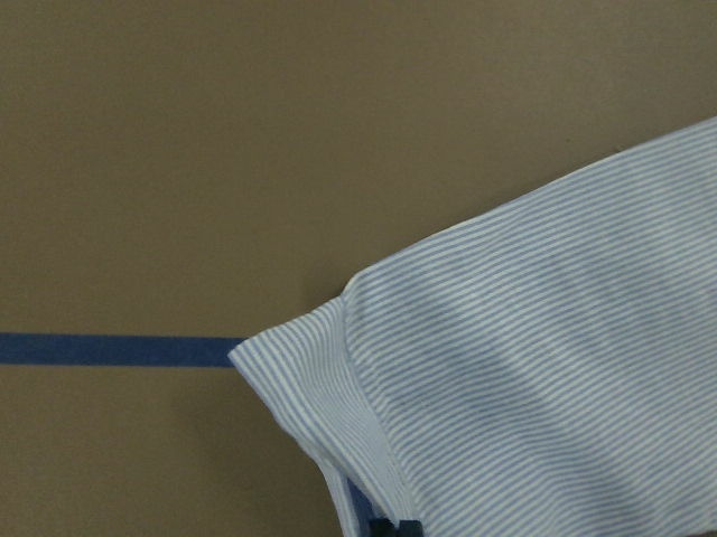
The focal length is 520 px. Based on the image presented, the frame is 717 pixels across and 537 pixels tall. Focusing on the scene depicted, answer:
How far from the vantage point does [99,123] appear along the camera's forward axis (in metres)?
0.174

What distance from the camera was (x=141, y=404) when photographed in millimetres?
172

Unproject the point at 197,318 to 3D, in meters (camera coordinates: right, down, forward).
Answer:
(-0.054, 0.016, 0.176)

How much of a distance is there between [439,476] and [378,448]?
0.026 metres

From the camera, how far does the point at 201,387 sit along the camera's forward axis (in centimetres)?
17.5

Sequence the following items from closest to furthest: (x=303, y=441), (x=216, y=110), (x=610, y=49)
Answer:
(x=303, y=441)
(x=216, y=110)
(x=610, y=49)

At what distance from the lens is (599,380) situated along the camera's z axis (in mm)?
191

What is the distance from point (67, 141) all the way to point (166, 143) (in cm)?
3.1

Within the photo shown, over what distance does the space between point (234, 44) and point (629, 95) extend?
152mm

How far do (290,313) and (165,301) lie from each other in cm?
4.2

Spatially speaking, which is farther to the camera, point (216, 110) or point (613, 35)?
point (613, 35)

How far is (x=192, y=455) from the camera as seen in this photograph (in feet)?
0.569

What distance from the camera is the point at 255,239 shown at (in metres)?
0.180

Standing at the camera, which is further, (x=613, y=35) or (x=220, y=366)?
(x=613, y=35)

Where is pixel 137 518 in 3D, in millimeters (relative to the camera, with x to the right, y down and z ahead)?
(-72, 81, 170)

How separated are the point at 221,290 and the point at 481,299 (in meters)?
0.091

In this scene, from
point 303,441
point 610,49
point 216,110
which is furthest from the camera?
point 610,49

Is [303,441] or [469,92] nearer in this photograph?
[303,441]

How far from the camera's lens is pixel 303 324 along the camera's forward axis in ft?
0.553

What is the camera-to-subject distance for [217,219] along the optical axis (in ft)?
0.586

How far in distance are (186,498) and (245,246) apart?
0.282ft

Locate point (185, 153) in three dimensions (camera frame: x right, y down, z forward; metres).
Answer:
(-0.059, -0.040, 0.178)

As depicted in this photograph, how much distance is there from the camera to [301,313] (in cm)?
18.1
